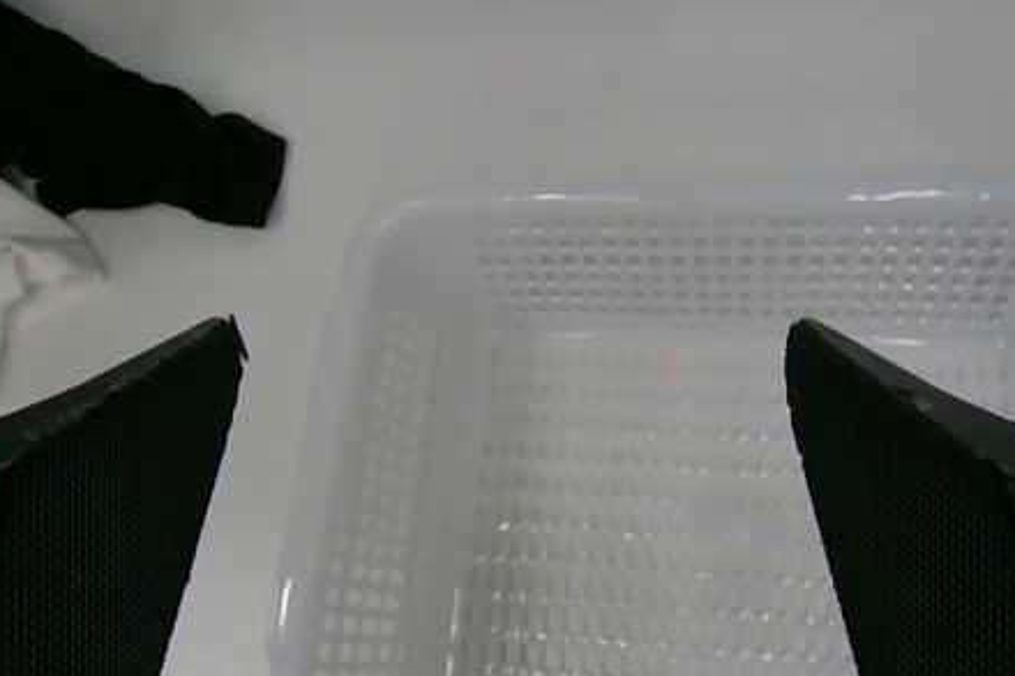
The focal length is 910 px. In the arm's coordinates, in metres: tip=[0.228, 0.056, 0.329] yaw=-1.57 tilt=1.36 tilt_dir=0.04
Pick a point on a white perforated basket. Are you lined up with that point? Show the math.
White perforated basket: pixel (557, 545)
Spot straight below the gripper: (651, 559)
Offset right in the picture ≈ -0.046 m
Offset up in the picture ≈ 0.008 m
Picture right, in the arm's axes = (cos(yaw), sin(yaw)) = (cos(-1.57), sin(-1.57)) = (0.001, -1.000)
Picture up, in the arm's axes = (-sin(yaw), cos(yaw)) = (1.000, 0.001)
Move = offset right * picture right + offset up * picture up = -0.046 * (0.001, -1.000) + 0.008 * (1.000, 0.001) = (0.008, 0.046) m
Target = tip + move = (0.228, 0.056) + (0.008, 0.046) = (0.236, 0.102) m
Distance to move = sqrt(0.008^2 + 0.046^2) = 0.047 m
Lined up (within 0.02 m)? 0.047 >= 0.02, so no
